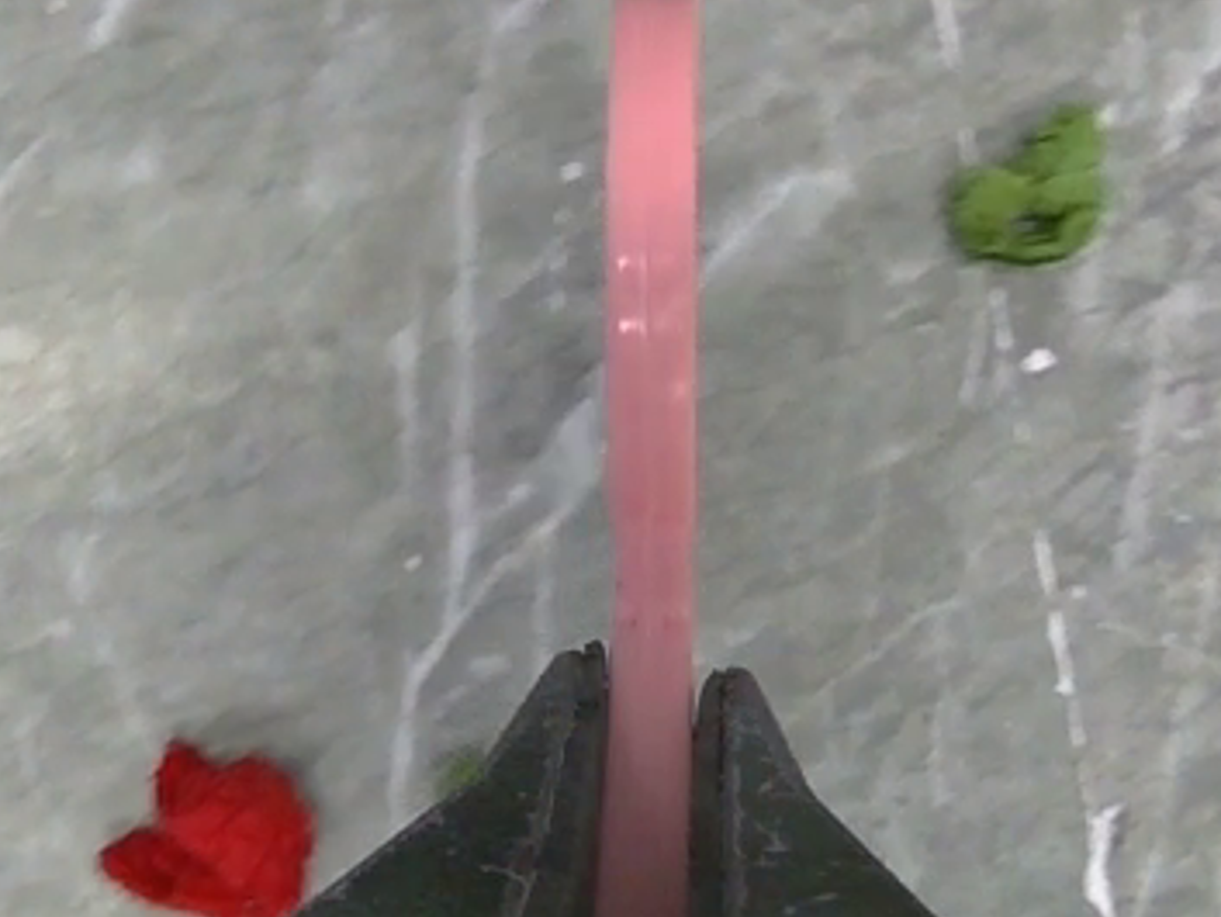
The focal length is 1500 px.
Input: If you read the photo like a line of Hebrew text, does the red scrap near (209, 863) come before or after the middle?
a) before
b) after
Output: b
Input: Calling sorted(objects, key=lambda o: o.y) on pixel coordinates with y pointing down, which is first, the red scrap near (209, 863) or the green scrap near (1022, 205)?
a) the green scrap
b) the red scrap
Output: a
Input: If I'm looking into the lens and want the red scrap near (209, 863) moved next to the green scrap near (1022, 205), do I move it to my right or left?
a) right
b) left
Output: b
